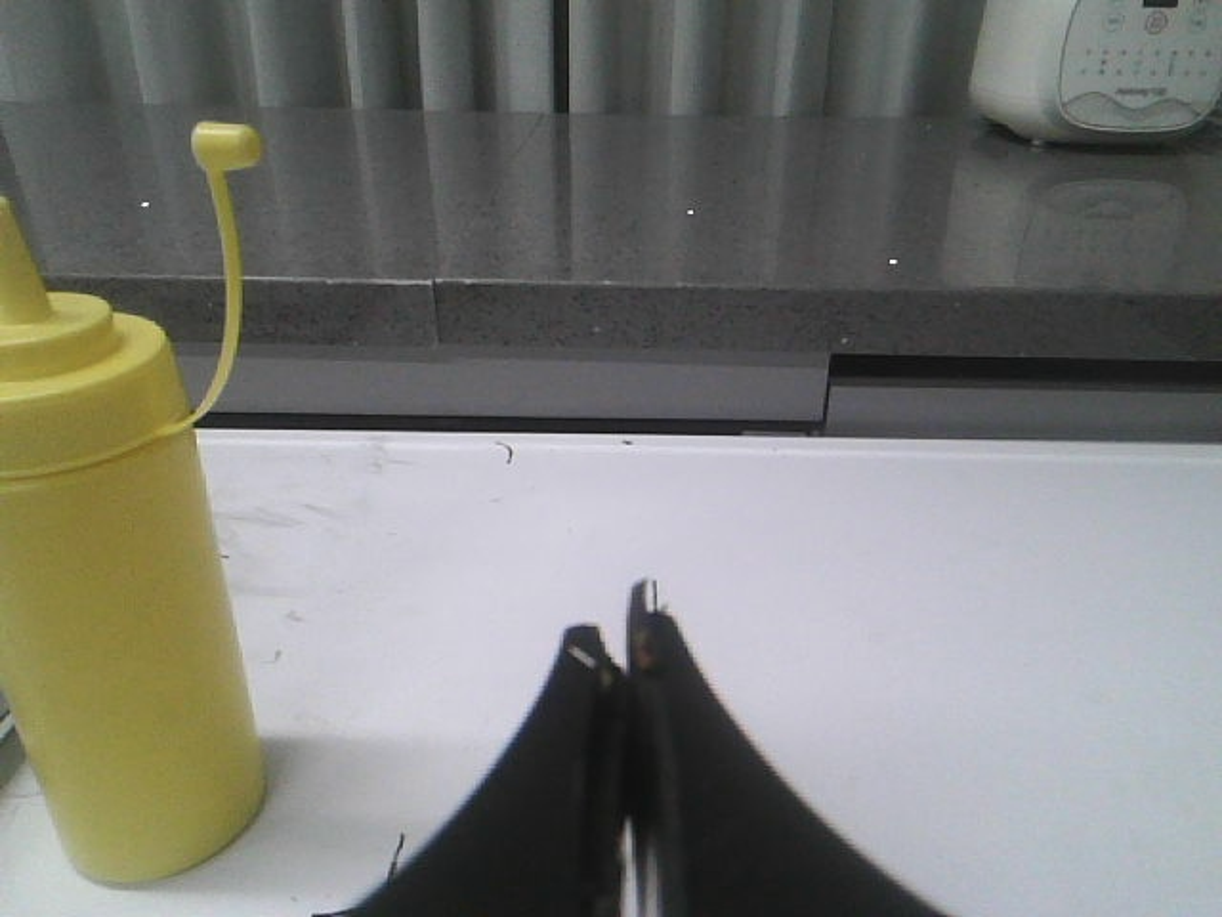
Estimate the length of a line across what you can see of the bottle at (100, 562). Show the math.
Real span ~ 17.6 cm
Opposite edges: (48, 293), (163, 878)
Span in the image = sqrt((163 - 48)**2 + (878 - 293)**2) = 596 px
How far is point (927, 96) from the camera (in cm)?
107.6
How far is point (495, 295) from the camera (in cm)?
51.5
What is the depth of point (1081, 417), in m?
0.550
